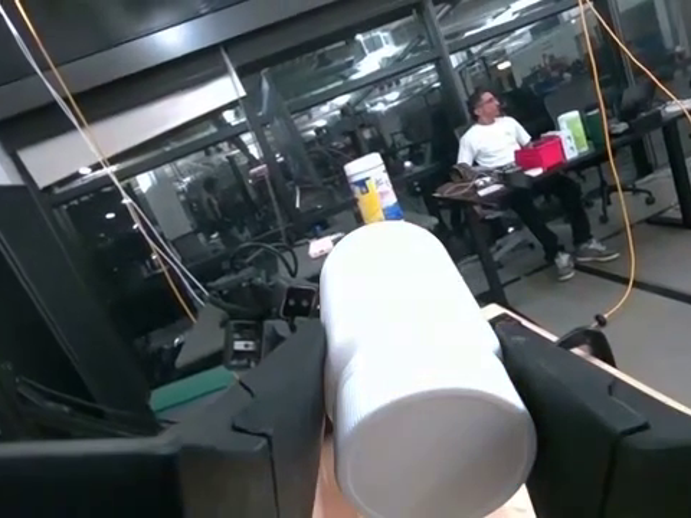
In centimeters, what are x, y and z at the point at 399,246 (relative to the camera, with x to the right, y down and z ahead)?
(1.4, -0.3, 11.7)

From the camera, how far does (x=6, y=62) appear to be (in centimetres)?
335.7

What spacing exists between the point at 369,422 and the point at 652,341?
93.55 inches

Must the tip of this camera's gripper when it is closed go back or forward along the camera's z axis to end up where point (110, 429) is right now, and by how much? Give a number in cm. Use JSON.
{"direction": "forward", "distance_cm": 58.9}

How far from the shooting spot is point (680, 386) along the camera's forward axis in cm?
167.0

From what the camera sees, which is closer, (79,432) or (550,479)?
(550,479)

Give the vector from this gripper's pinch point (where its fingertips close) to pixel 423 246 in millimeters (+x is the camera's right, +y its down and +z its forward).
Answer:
(3, -22, 12)

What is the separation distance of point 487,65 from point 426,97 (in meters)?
0.535

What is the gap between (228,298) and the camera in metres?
0.620

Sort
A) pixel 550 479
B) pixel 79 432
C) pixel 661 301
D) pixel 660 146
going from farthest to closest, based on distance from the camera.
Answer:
1. pixel 660 146
2. pixel 661 301
3. pixel 79 432
4. pixel 550 479

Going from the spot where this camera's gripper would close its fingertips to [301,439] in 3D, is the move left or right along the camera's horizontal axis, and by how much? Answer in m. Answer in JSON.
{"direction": "left", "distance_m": 0.025}

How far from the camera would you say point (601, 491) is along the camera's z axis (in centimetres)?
6.2

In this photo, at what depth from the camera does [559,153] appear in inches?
92.98

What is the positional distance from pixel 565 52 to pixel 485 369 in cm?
421.3

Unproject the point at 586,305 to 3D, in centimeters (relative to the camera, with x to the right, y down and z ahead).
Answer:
(135.6, 26.3, 250.7)

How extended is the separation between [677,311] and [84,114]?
159.22 inches

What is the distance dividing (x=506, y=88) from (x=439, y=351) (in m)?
3.946

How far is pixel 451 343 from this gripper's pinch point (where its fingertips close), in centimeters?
2.8

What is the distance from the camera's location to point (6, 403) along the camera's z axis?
2.158 ft

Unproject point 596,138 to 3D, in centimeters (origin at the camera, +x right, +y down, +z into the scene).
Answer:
(134.2, -64.2, 237.3)

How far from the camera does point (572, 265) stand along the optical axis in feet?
9.691

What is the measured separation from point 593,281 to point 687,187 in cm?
93.3

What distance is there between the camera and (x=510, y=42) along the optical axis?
3.533 meters

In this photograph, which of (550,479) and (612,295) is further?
(612,295)

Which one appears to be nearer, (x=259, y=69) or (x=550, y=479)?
(x=550, y=479)

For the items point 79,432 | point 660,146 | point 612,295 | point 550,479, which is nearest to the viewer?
point 550,479

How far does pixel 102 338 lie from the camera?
3188 mm
